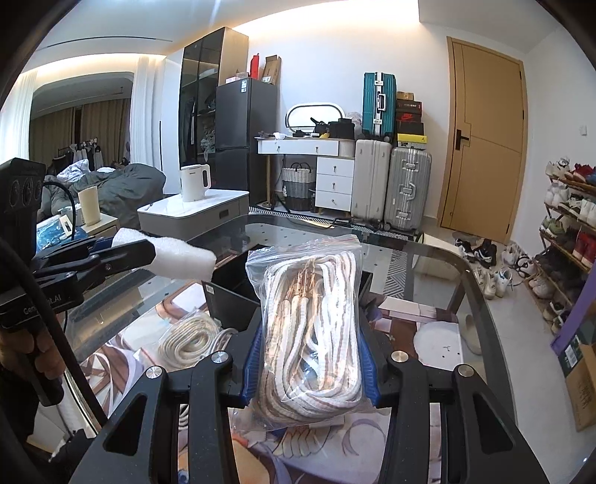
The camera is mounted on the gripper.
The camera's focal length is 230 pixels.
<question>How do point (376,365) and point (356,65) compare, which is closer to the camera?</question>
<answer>Point (376,365).</answer>
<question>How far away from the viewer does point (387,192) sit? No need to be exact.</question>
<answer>Roughly 1.8 meters.</answer>
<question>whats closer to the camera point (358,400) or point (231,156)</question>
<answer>Point (358,400).</answer>
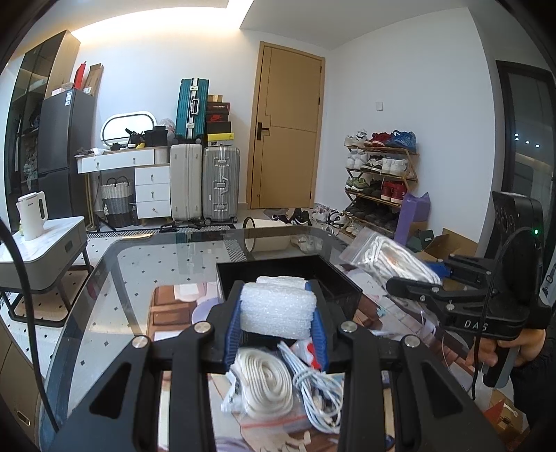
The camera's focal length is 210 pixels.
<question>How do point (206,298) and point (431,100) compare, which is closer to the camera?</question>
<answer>Point (206,298).</answer>
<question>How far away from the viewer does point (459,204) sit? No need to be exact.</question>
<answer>Roughly 1.1 meters.</answer>
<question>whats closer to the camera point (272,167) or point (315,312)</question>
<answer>Point (315,312).</answer>
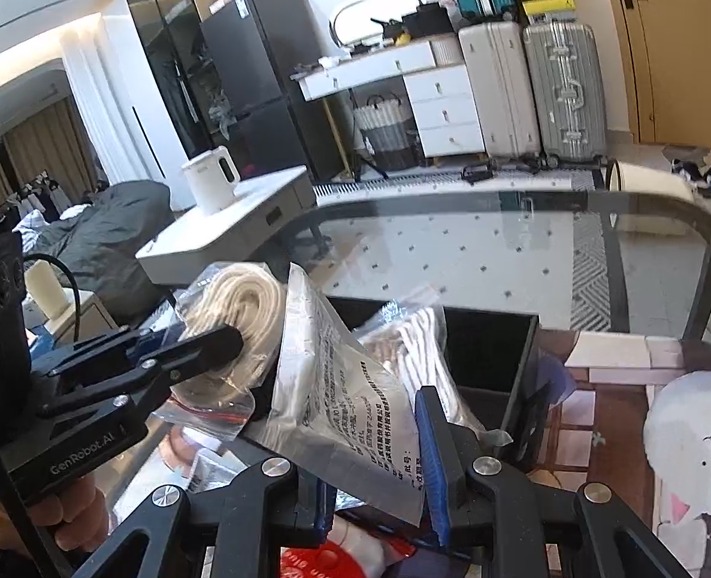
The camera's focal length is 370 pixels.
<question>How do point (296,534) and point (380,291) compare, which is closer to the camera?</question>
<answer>Point (296,534).</answer>
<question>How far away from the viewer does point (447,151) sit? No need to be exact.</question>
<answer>Roughly 1.9 meters.</answer>
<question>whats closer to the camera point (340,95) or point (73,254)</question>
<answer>Point (73,254).</answer>
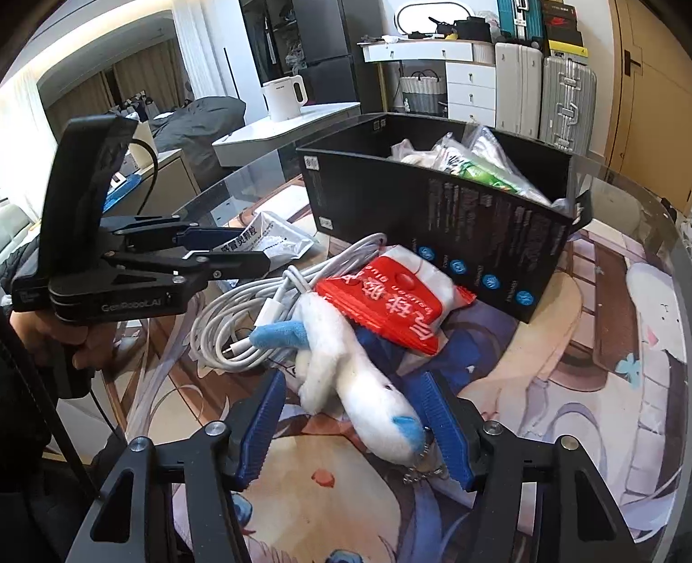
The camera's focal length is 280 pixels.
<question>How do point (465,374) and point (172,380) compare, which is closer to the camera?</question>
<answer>Point (465,374).</answer>
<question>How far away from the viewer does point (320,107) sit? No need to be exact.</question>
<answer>Roughly 1.3 meters.</answer>
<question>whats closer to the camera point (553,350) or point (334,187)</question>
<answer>Point (553,350).</answer>
